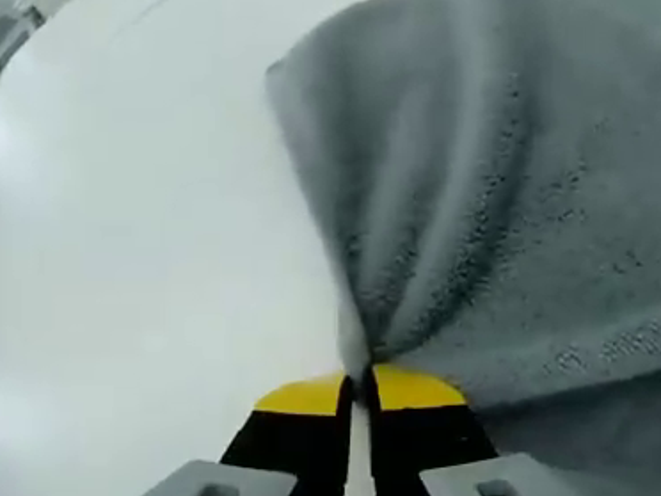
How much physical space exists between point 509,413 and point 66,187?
1.017 feet

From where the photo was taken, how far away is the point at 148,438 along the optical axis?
14.1cm

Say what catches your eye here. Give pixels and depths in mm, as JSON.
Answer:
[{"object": "grey towel", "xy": [603, 189], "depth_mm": 116}]

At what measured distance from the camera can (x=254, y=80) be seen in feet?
0.675

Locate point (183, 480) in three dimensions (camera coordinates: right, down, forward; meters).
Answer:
(-0.029, 0.046, 0.059)

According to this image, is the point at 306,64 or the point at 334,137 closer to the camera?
the point at 334,137

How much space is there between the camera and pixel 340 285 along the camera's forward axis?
0.457ft

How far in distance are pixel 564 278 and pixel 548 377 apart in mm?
35

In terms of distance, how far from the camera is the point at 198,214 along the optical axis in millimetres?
178

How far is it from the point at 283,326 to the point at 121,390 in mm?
94

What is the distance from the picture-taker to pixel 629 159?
116 mm

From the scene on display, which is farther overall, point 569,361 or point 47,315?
point 47,315

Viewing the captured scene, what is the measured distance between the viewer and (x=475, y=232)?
12.8 cm

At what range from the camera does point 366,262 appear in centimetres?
13.9

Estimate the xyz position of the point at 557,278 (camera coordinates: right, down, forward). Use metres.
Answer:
(0.078, 0.012, 0.114)

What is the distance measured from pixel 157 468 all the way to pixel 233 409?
53 mm

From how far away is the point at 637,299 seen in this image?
0.097 meters

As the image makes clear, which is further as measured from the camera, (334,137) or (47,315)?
(47,315)
